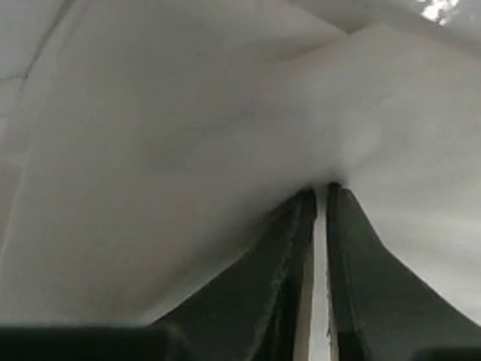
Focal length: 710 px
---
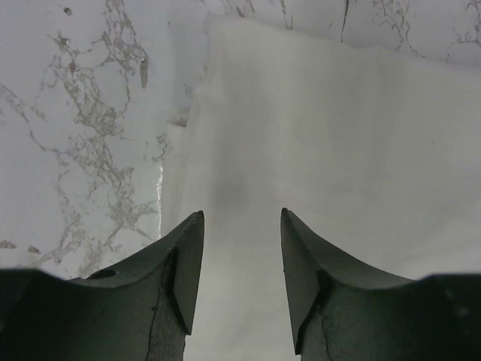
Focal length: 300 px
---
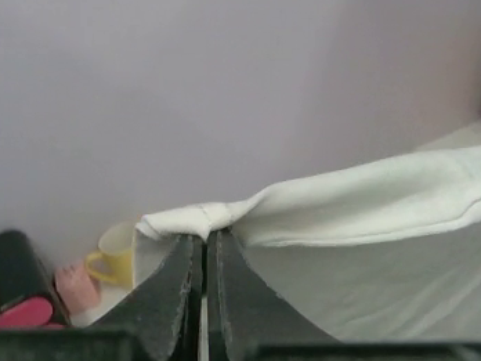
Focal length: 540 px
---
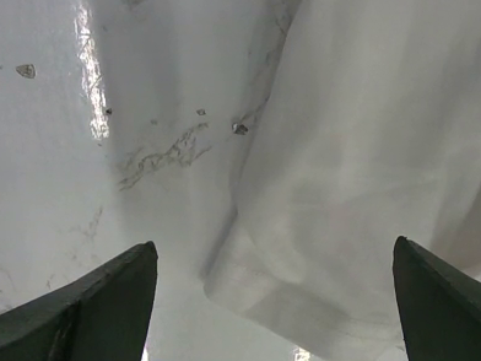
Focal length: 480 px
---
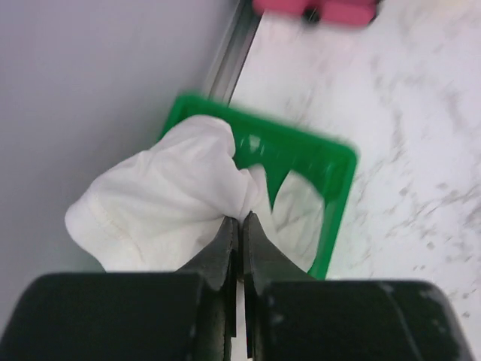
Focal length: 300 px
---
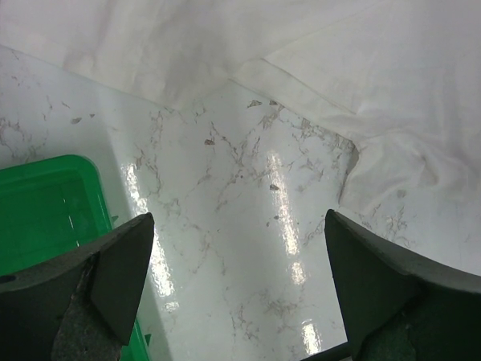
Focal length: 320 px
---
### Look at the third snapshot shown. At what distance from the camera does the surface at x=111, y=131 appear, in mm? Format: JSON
{"answer_mm": 893}

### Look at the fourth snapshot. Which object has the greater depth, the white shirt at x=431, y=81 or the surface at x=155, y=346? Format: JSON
{"answer": "surface at x=155, y=346"}

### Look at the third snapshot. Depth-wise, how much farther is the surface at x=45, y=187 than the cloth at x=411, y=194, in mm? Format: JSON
{"answer_mm": 723}

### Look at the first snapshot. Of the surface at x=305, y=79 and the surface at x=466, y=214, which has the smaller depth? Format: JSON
{"answer": "surface at x=305, y=79"}

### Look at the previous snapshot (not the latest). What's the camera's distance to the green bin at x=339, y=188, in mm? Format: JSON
{"answer_mm": 373}

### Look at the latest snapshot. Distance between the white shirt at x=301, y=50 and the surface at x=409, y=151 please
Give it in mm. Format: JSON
{"answer_mm": 180}

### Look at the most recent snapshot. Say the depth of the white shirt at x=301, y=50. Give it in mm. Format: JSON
{"answer_mm": 333}

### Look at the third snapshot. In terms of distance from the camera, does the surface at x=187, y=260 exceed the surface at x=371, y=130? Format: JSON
{"answer": false}

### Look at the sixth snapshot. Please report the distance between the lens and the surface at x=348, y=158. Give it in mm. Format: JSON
{"answer_mm": 361}

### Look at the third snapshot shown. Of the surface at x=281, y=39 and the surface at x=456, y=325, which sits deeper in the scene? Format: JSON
{"answer": "surface at x=281, y=39"}

